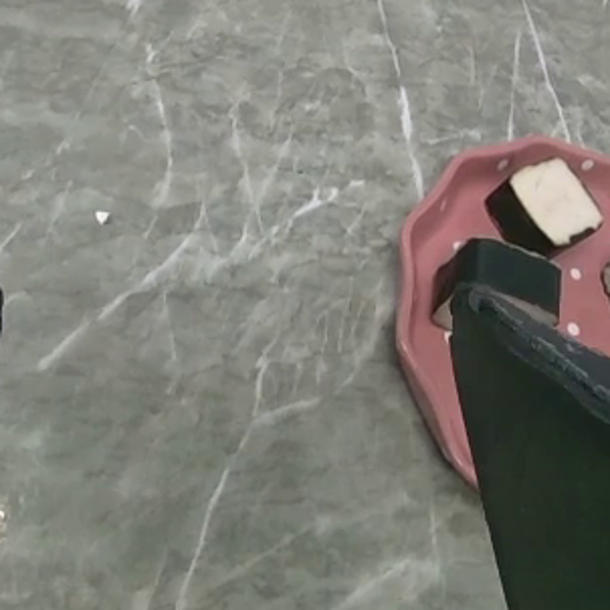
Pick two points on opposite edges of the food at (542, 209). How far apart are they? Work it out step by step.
True span ≈ 4.1 cm
Edge pixels: (518, 170), (566, 247)
Span in the image = sqrt((566 - 518)^2 + (247 - 170)^2) = 91 px
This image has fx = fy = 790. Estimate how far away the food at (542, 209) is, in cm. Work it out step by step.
Depth = focal length * true span / span in the image = 790 * 4.1 / 91 = 35.6 cm
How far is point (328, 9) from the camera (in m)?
0.415
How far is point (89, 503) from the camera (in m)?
0.272
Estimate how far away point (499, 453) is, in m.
0.119
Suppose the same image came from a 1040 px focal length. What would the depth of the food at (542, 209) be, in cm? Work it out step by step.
Depth = focal length * true span / span in the image = 1040 * 4.1 / 91 = 46.9 cm
